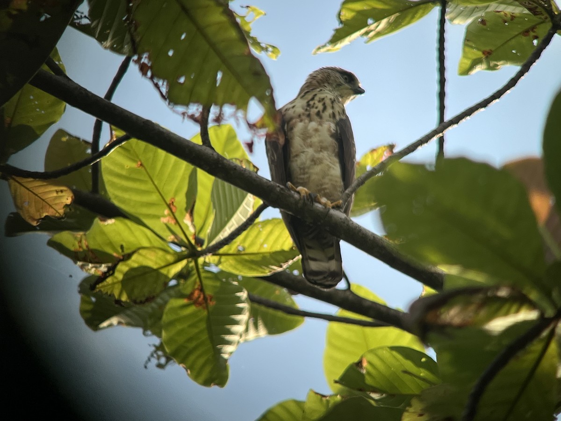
The physical length of the green leaf at column 465, row 222 comes to roughly one foot.
Of the two, the green leaf at column 465, row 222 and the backlit green leaf at column 206, row 328, the one nearest the camera is the green leaf.
